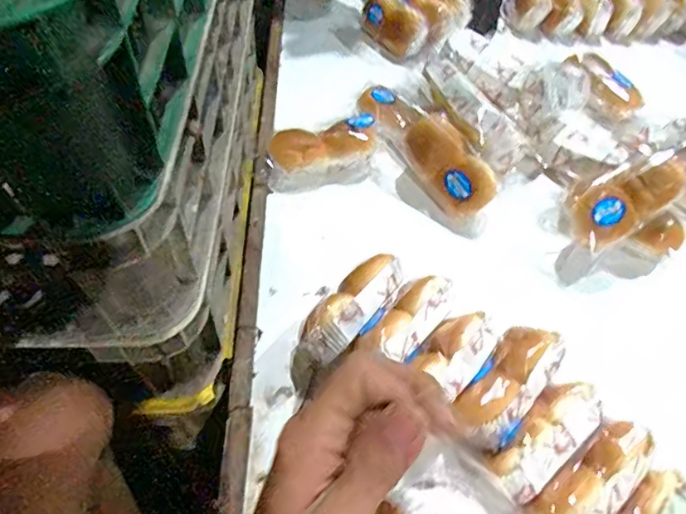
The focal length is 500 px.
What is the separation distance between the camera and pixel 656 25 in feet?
3.194

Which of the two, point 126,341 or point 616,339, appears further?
point 616,339

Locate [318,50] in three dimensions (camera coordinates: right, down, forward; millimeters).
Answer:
(-44, -378, 910)

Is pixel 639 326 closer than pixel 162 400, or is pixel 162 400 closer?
pixel 162 400

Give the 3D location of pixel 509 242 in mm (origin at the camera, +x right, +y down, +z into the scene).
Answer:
(214, -19, 641)

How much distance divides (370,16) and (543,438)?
76.4 centimetres

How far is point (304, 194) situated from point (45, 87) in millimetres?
434

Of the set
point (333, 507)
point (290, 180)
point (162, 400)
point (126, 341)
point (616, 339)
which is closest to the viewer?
point (333, 507)

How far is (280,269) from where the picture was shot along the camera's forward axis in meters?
0.603

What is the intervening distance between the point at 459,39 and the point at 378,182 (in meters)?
0.258

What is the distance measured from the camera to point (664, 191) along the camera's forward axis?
58.3 cm

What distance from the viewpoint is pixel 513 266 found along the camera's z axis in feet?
2.043

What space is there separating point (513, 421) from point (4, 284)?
1.407 feet

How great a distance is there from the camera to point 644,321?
59.3 cm

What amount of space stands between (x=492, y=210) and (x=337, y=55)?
17.72 inches

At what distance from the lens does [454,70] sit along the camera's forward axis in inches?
26.35

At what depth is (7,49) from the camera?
216mm

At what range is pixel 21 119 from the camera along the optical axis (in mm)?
263

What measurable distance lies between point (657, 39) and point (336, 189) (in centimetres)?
78.5

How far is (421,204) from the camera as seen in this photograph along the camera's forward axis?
66.8 centimetres

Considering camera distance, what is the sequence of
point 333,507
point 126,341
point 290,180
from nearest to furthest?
point 333,507 < point 126,341 < point 290,180

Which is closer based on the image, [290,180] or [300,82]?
[290,180]

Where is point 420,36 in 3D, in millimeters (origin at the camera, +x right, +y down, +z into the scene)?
(134, -381, 858)
